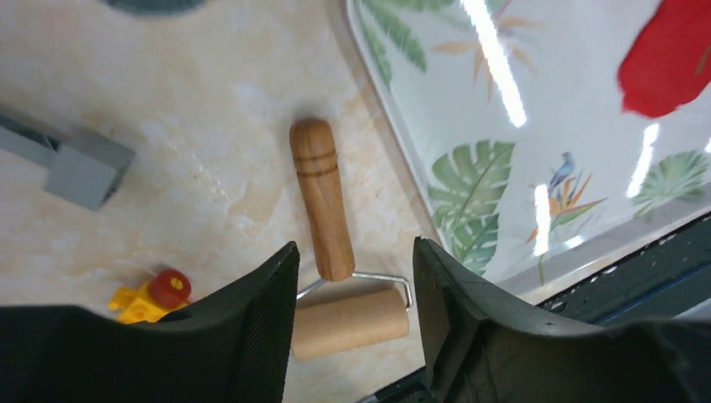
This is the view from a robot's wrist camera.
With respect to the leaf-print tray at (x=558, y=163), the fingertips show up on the left side of the frame.
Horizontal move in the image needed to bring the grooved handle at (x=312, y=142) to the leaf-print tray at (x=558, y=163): right.
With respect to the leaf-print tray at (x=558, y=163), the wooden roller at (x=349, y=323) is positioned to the left in the frame.
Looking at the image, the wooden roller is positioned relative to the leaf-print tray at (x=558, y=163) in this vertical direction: down.
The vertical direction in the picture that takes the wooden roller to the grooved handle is up.
